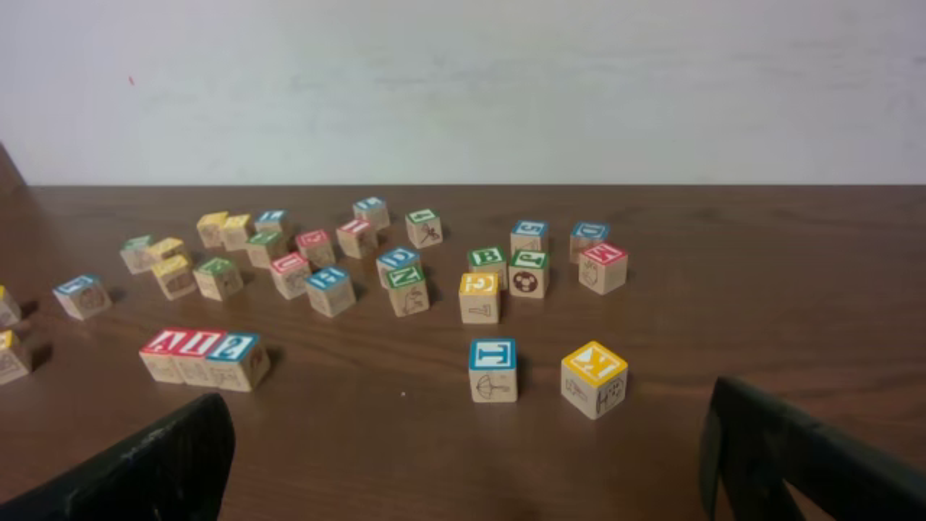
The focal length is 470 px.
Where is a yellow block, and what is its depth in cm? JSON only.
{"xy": [593, 362], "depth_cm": 29.6}
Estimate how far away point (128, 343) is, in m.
0.411
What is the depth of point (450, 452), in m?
0.285
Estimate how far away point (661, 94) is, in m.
0.529
